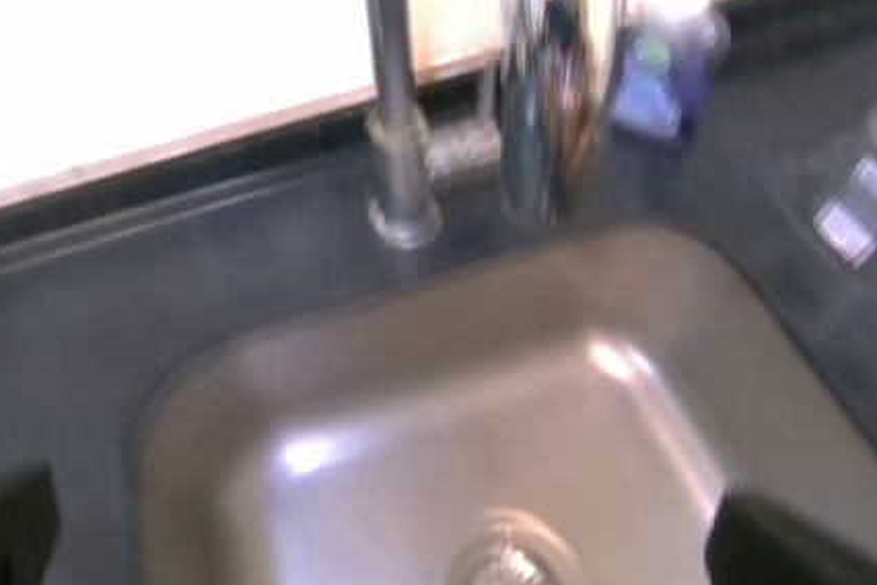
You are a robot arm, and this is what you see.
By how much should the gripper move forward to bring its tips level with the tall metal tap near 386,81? About 0.292 meters along the axis.
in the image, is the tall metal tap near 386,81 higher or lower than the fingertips The tall metal tap near 386,81 is higher in the image.
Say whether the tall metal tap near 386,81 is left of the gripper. yes
